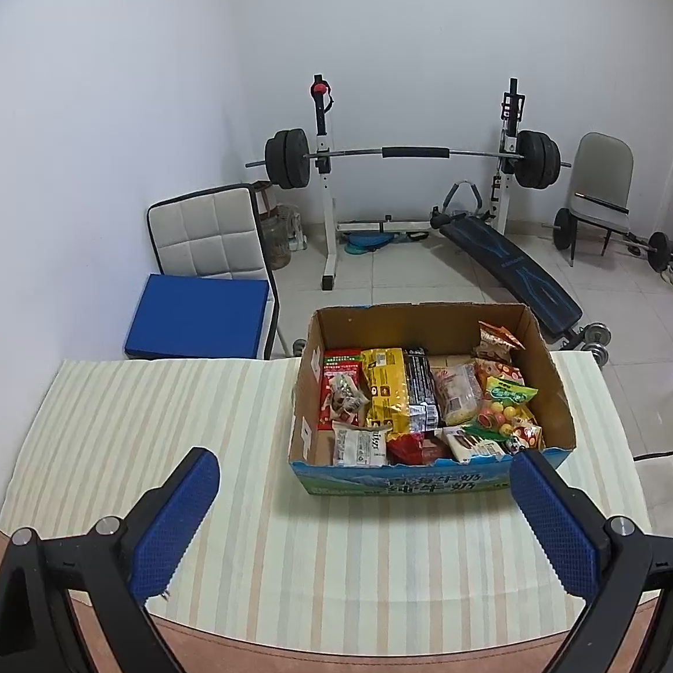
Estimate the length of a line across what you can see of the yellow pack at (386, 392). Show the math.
Real span ≈ 5.3 cm
Endpoints: (370, 394), (407, 391)
Span in pixels = sqrt((407 - 370)^2 + (394 - 391)^2) = 37 px
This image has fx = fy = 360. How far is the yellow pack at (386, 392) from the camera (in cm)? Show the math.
Depth = focal length * real span / span in pixels = 360 * 5.3 / 37 = 51.6 cm
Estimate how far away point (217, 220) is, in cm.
101.3
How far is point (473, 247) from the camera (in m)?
1.730
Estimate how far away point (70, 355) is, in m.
0.672
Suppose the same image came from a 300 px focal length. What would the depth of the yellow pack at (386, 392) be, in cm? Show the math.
Depth = focal length * real span / span in pixels = 300 * 5.3 / 37 = 43.0 cm
